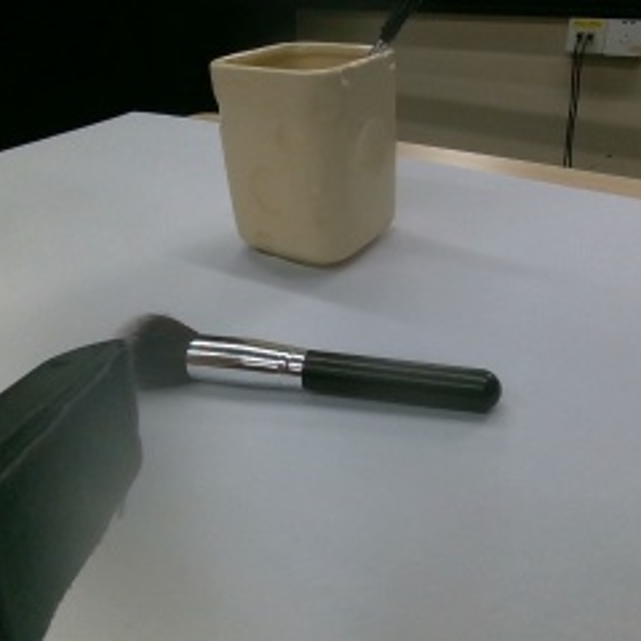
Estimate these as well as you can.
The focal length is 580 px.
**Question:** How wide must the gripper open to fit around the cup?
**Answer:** My estimate is 9.5 cm.

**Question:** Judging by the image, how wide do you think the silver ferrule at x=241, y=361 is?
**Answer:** Probably around 1.9 cm.

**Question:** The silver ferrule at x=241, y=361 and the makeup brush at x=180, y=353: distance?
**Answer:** 2.8 cm

